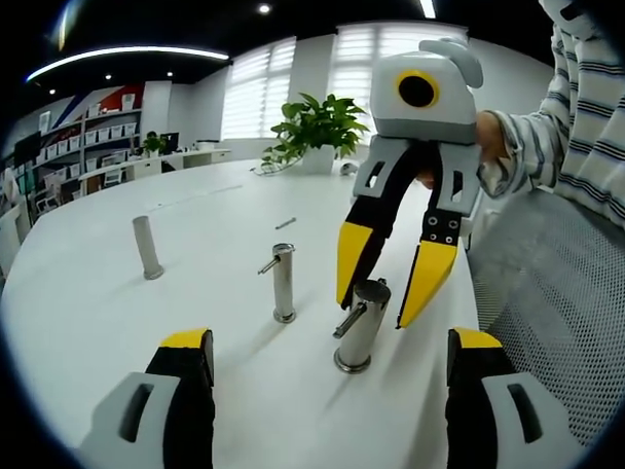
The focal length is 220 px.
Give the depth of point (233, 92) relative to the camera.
Depth: 325 cm.
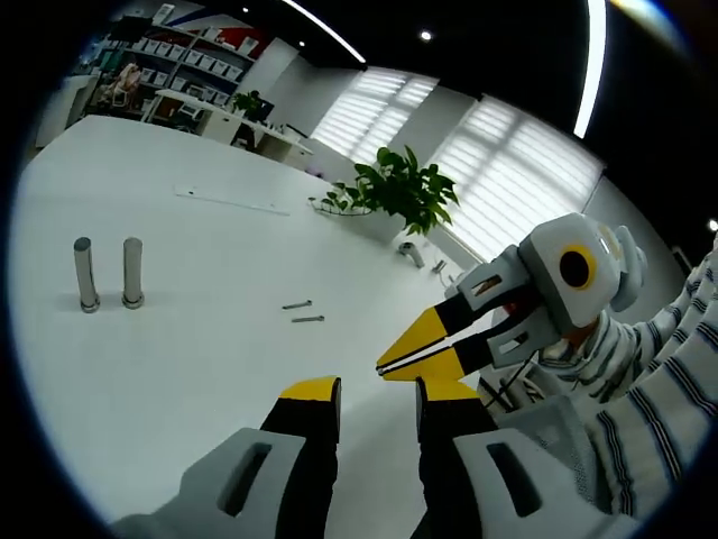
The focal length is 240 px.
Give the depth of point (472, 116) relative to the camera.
Depth: 219 cm.
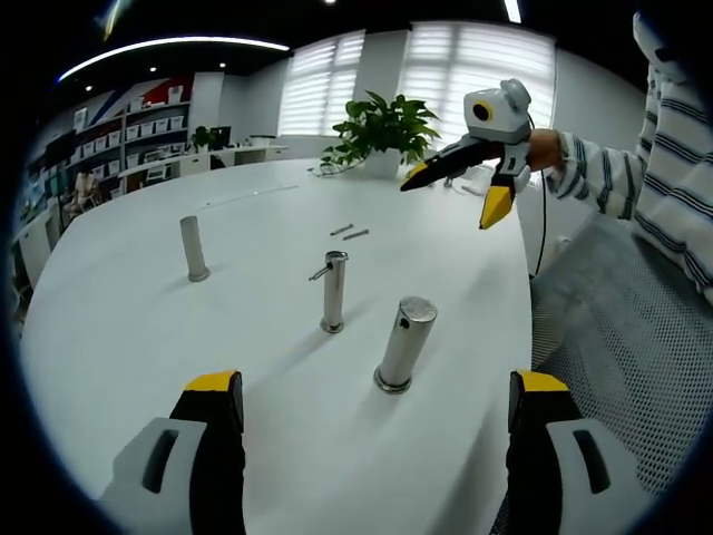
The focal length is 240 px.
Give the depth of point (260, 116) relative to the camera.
Depth: 351 cm.
